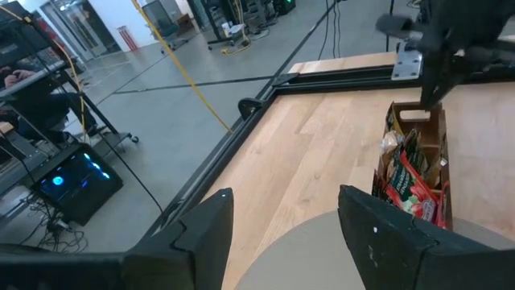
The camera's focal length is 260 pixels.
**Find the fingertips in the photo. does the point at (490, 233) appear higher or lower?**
lower

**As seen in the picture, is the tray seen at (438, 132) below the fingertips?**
no

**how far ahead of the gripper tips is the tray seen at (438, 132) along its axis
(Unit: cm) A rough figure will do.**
24 centimetres

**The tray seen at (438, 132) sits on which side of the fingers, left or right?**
right

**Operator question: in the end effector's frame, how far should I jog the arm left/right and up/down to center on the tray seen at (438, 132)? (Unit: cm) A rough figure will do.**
right 23 centimetres / down 4 centimetres

